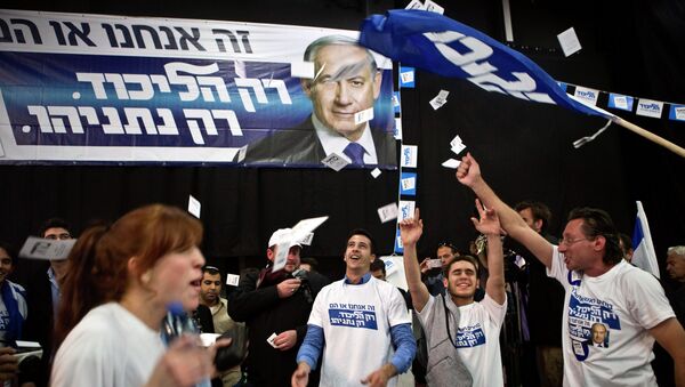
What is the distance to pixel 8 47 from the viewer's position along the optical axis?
236 inches

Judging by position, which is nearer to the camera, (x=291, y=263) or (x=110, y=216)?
(x=291, y=263)

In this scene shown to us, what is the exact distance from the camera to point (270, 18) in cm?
688

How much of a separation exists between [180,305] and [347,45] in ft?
18.9

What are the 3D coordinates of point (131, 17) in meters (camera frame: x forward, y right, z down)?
(6.33, -2.43, -2.03)

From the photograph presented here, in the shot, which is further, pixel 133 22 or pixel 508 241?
pixel 133 22

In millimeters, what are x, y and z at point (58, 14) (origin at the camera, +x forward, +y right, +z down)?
(6125, -3172, -2004)

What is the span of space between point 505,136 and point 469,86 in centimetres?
82

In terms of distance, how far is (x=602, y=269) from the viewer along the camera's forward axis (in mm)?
2936

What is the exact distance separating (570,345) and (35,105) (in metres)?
5.78

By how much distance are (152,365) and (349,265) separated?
2.19 metres

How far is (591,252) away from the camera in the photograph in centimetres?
292

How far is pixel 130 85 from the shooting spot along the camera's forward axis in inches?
245

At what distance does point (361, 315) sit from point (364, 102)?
12.6 ft

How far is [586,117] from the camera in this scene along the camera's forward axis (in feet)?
24.8

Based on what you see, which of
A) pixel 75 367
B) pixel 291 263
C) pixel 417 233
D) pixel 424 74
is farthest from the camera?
pixel 424 74

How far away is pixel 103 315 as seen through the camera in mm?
1363

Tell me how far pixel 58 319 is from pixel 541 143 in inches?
271

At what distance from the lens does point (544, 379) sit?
508cm

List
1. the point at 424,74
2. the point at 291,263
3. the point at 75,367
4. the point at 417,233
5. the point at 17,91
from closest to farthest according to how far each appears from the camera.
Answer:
the point at 75,367 → the point at 417,233 → the point at 291,263 → the point at 17,91 → the point at 424,74

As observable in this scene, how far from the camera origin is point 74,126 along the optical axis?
6031 mm

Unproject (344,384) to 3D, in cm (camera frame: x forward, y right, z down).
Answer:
(319, 1, 111)
